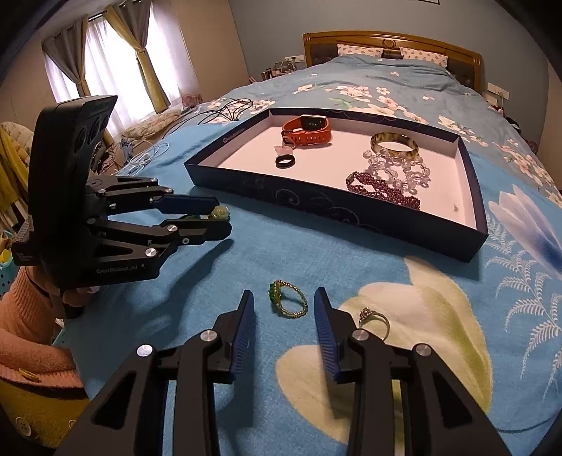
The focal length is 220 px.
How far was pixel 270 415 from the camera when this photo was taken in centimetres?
8.8

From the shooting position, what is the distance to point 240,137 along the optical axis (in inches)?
11.16

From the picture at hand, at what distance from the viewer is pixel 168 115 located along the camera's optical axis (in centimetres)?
176.6

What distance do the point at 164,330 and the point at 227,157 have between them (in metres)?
0.23

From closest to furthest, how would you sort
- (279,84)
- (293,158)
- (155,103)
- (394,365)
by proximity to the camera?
(394,365) → (293,158) → (279,84) → (155,103)

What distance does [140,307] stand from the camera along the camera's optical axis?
14.5 centimetres

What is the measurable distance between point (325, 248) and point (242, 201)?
0.10 m

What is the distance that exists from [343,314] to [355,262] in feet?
0.18

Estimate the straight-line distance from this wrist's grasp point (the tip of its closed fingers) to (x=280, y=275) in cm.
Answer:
2.0

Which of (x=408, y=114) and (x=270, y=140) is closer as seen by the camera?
(x=270, y=140)

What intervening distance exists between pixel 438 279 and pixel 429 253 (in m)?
0.02

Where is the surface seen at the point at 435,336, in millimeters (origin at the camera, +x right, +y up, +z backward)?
(89, -55, -94)

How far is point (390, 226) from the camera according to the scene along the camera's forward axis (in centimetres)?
13.8

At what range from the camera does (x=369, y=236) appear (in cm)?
14.9

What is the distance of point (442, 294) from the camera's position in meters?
0.11

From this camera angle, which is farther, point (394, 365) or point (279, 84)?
point (279, 84)

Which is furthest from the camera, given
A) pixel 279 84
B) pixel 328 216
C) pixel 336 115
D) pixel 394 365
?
pixel 279 84

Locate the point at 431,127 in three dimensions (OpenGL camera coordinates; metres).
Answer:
(0.192, 0.149, -0.198)

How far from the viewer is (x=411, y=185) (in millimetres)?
175

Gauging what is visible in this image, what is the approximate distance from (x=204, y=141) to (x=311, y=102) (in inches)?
14.06

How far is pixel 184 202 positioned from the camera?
0.17 m

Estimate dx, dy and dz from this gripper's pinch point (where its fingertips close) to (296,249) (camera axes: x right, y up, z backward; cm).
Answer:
(0.9, 3.2, -2.6)

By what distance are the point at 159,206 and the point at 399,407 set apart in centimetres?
21.9

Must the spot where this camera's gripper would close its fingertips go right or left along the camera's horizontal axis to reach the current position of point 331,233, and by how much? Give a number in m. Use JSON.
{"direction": "right", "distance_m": 0.035}

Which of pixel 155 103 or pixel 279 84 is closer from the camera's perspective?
pixel 279 84

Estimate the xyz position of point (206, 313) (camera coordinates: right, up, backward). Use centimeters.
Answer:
(-5.2, -4.8, -13.5)

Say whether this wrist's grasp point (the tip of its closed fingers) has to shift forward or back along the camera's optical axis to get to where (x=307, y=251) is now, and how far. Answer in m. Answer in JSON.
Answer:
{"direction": "forward", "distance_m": 0.023}
